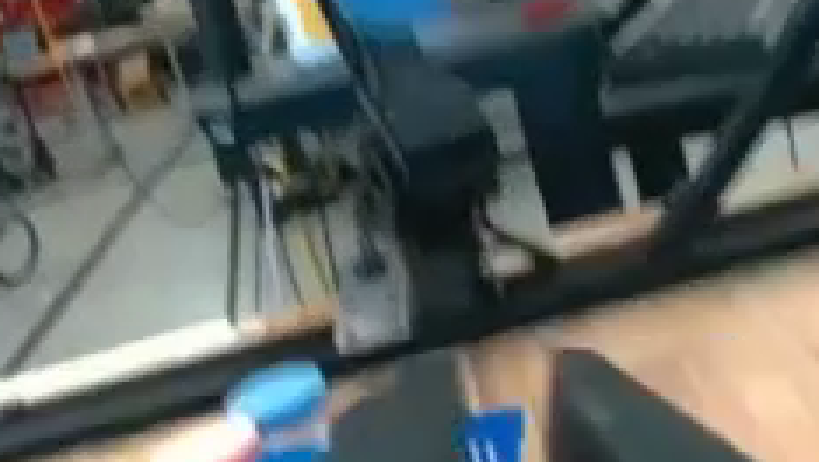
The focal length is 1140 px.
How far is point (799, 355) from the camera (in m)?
0.606
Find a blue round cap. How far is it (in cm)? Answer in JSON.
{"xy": [274, 397], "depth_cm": 48.3}
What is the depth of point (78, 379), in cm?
82.7
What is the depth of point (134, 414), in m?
0.745
